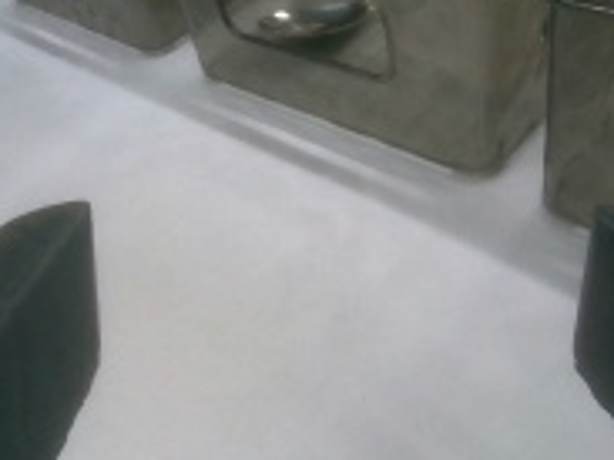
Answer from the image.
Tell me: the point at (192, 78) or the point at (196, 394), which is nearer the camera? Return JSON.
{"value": "point at (196, 394)"}
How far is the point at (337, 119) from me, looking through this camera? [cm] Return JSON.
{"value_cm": 28.2}
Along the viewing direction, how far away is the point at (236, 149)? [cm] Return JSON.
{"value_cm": 28.8}
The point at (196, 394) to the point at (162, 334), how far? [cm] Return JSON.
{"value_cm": 2.6}
